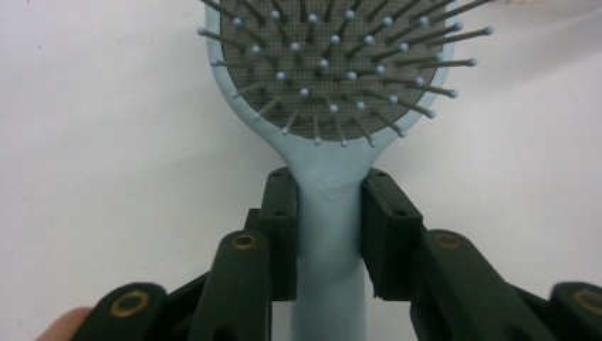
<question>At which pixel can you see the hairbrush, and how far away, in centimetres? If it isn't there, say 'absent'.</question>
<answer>x=330, y=70, 7.9 centimeters</answer>
